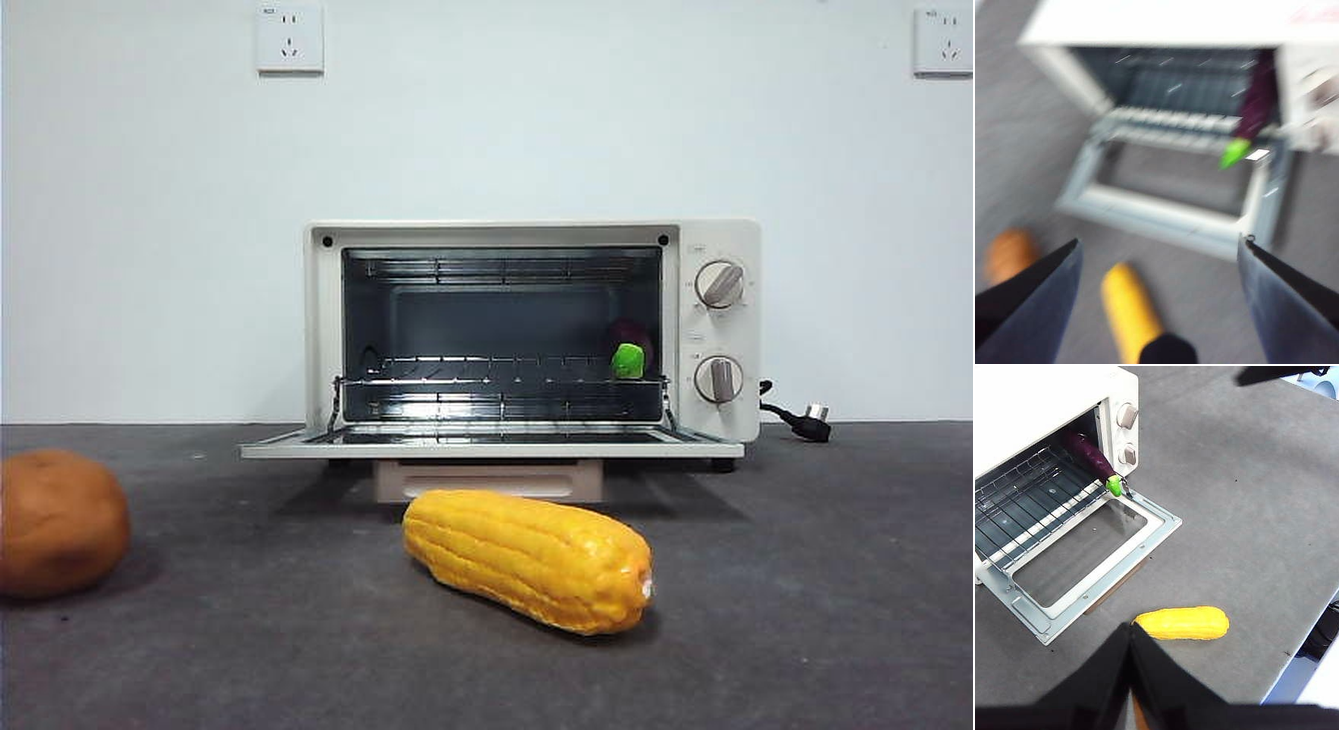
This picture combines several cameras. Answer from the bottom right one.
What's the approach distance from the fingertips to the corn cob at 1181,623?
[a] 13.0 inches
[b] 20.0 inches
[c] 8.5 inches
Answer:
[a] 13.0 inches
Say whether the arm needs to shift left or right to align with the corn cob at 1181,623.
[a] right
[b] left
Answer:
[a] right
